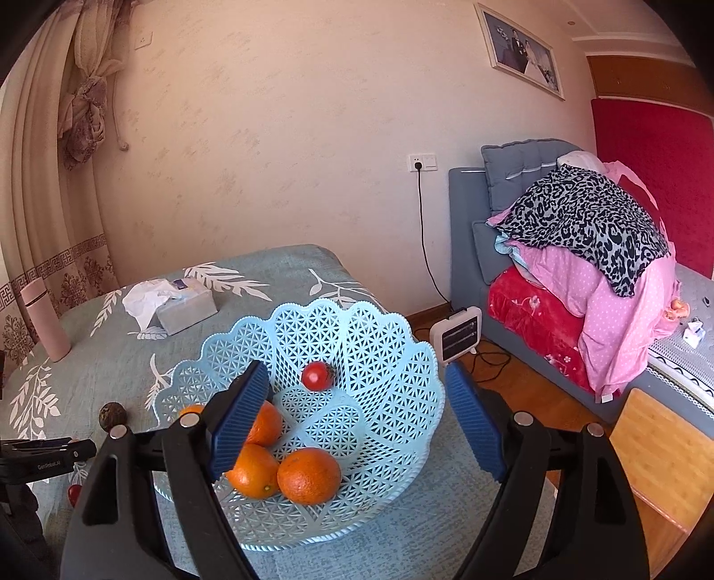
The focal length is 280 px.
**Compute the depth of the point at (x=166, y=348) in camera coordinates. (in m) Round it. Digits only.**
0.31

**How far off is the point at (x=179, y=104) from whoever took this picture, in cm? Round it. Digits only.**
76

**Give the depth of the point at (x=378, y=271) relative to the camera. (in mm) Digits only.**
1378

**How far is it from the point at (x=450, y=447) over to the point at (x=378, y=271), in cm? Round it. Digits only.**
124

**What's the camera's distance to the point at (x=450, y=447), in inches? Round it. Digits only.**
6

